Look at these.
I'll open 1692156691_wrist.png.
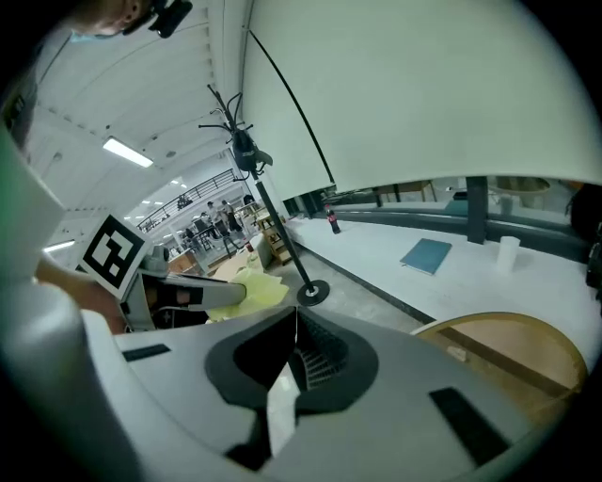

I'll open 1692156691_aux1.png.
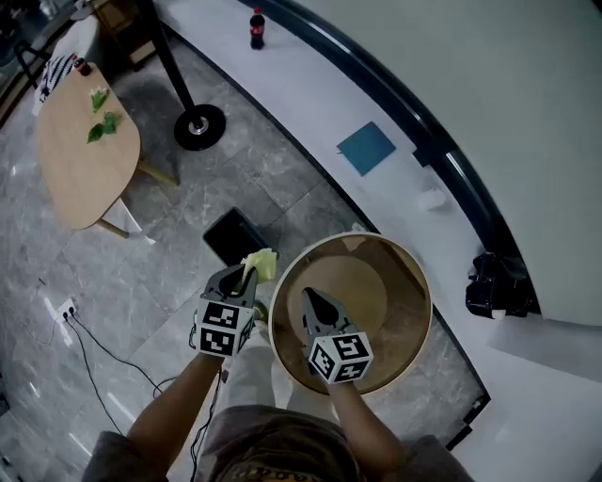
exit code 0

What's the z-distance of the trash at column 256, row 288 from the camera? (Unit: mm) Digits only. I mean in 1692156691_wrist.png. 180
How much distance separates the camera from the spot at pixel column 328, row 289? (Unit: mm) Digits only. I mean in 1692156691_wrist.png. 1113
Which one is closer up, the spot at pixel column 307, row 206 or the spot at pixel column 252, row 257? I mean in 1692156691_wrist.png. spot at pixel column 252, row 257
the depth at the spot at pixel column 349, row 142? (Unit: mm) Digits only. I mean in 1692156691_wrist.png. 675
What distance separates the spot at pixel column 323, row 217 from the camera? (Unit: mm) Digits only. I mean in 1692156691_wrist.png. 1628
